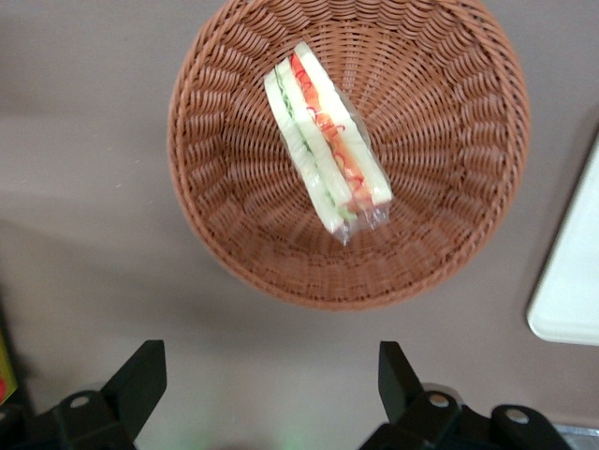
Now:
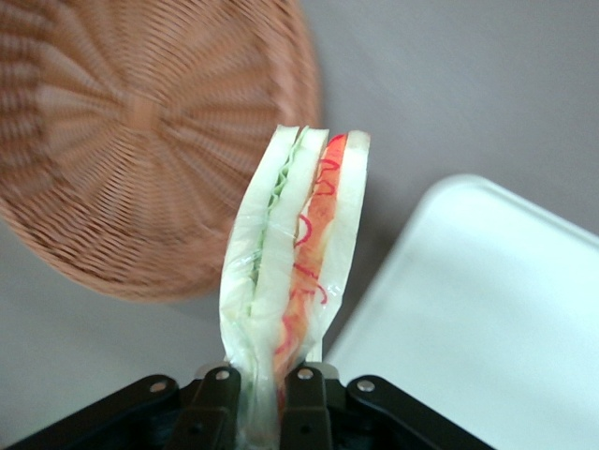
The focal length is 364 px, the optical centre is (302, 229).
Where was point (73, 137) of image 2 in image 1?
[274, 199]
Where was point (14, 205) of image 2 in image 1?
[260, 273]
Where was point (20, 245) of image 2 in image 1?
[242, 302]
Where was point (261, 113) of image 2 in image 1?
[444, 115]
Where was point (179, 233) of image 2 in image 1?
[392, 239]
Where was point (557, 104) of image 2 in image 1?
out of view
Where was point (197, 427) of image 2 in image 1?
on the gripper
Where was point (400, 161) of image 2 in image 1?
[570, 106]
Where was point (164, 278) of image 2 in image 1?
[408, 278]
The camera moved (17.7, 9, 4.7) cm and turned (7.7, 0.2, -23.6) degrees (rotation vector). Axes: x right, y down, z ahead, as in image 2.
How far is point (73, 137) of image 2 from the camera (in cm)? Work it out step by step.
Match in image 1: (274, 199)
Lens distortion: small
With the camera's turn undone = (274, 199) rotated by (-7.7, -0.2, 23.6) degrees = (277, 238)
Shift in x = 277 - 73 = 204 px
Pixels from centre = 277 - 302 = -25 px
Depth = (focal length * move right - pixels from centre * move ahead) / shift = (364 * 17.7 - (-25) * 4.7) / 204 = (6442.8 - (-117.5)) / 204 = 6560.3 / 204 = 32.2 cm
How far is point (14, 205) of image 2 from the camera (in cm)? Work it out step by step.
Match in image 1: (260, 273)
Lens distortion: small
With the camera's turn undone = (260, 273) rotated by (-7.7, -0.2, 23.6) degrees = (233, 301)
Shift in x = 233 - 14 = 219 px
Pixels from centre = 233 - 302 = -69 px
Depth = (focal length * move right - pixels from centre * move ahead) / shift = (364 * 17.7 - (-69) * 4.7) / 219 = (6442.8 - (-324.3)) / 219 = 6767.1 / 219 = 30.9 cm
